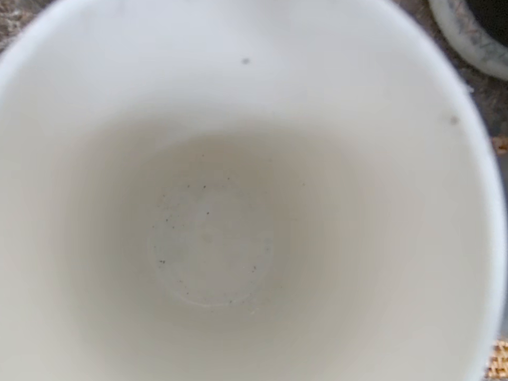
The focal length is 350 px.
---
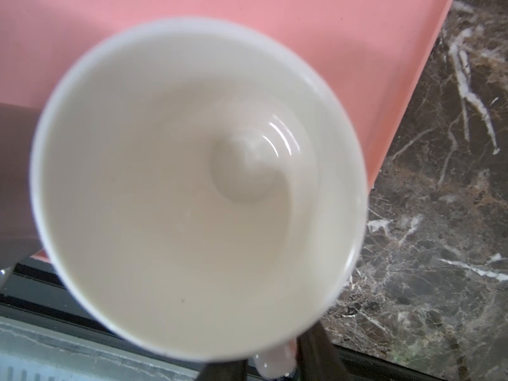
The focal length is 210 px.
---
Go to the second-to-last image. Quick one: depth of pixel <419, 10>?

19.5 centimeters

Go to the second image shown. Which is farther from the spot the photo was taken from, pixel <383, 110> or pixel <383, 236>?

pixel <383, 236>

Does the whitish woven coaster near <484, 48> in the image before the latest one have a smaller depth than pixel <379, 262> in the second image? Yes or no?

no

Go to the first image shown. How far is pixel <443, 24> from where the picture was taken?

19.1 centimeters

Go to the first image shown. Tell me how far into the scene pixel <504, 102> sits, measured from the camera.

19.6 centimeters

